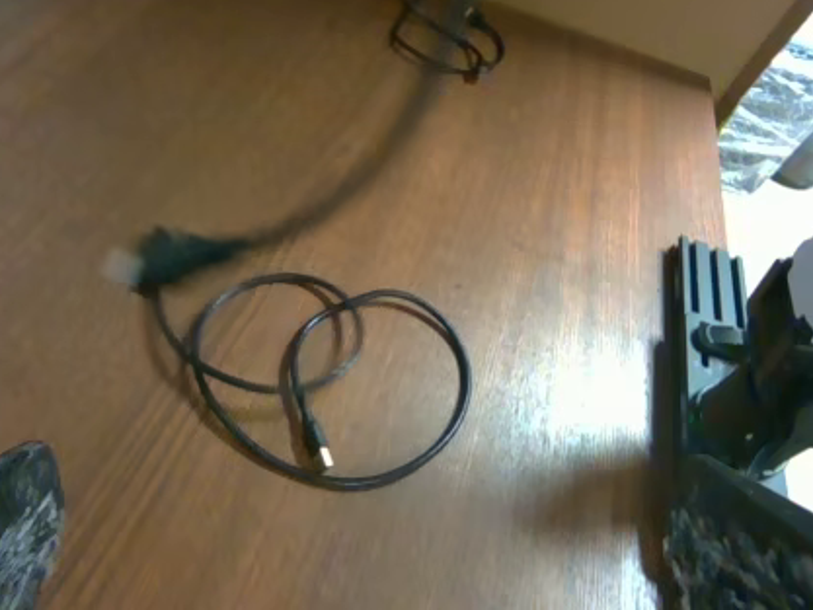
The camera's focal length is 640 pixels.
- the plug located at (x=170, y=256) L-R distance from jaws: Left by 0.16 meters
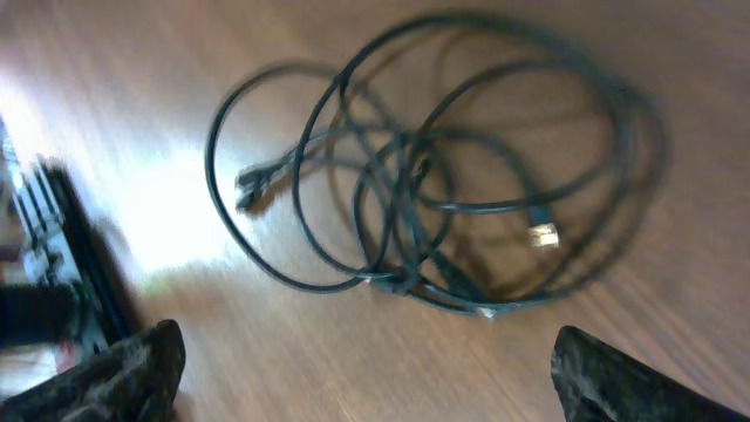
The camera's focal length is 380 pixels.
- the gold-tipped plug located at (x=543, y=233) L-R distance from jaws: Right by 0.11 meters
